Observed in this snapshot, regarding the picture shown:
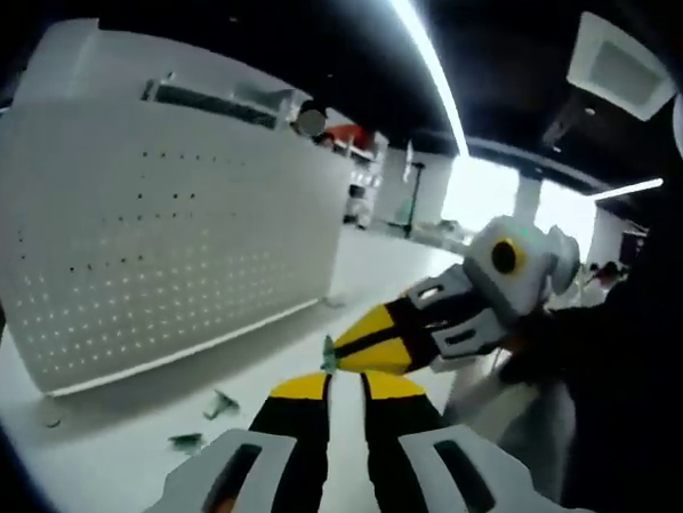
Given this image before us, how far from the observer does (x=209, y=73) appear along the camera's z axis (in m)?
1.83

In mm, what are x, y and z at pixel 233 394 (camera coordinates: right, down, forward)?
(-154, 197, 281)

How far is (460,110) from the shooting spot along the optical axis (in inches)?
126.19

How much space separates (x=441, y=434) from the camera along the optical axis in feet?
0.16

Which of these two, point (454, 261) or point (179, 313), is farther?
point (454, 261)

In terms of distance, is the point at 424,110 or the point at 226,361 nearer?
the point at 226,361

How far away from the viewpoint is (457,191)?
4.78 meters

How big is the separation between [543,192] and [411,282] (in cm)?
524.1

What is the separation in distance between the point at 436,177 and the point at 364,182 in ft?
5.91

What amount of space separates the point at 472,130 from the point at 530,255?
16.638ft

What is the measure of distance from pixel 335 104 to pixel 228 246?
429.2cm

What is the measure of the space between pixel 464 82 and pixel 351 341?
12.256 ft

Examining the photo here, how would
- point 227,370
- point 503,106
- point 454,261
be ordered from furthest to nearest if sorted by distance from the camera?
point 503,106, point 454,261, point 227,370

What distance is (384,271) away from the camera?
101.5 centimetres

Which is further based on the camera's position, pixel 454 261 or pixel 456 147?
pixel 456 147

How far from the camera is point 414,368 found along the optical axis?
0.14 m

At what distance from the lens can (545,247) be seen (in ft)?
0.38

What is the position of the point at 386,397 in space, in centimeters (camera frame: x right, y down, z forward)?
(1.6, 4.8, 7.3)

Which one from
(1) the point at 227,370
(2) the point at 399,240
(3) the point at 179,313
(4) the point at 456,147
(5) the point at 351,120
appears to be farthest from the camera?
(4) the point at 456,147

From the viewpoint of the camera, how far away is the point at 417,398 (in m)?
0.07

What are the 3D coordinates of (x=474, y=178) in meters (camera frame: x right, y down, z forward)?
(2.907, -1.705, 4.551)

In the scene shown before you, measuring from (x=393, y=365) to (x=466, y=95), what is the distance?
4.02 m

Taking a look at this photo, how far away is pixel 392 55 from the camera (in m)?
2.20
